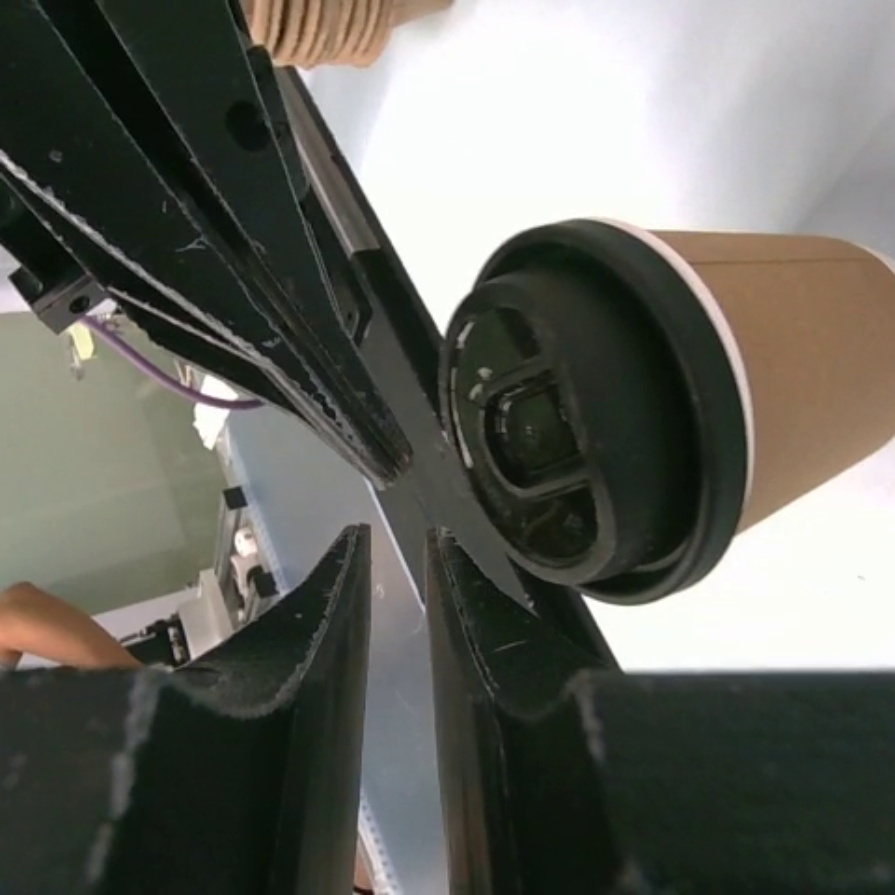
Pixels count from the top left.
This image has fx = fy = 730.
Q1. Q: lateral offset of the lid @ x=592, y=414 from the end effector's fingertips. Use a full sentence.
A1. To line the gripper up with the lid @ x=592, y=414, it needs to move 3.7cm to the right.

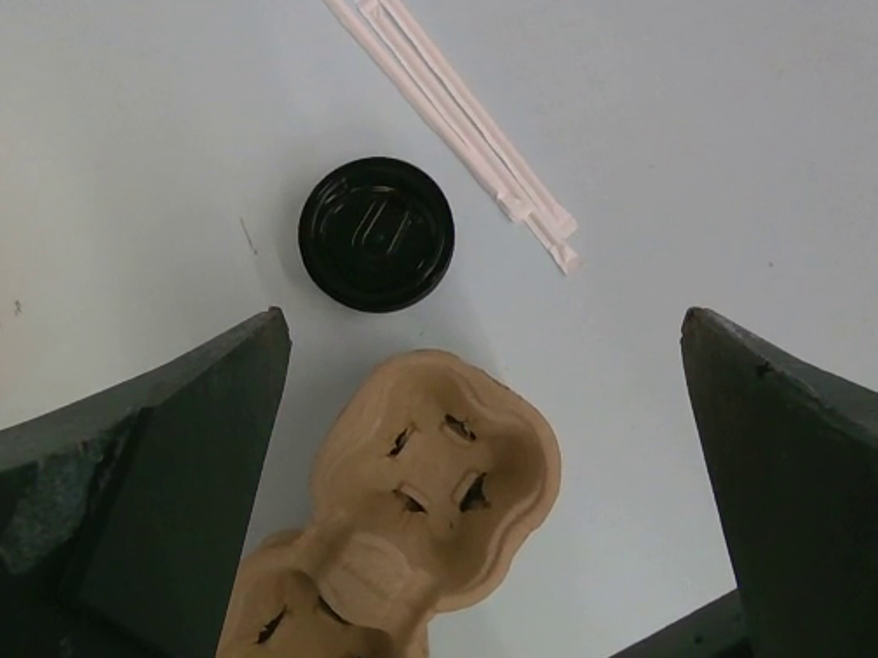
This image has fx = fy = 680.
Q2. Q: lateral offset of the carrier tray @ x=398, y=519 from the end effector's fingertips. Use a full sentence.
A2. To line the gripper up with the carrier tray @ x=398, y=519, it needs to move 4.3cm to the left.

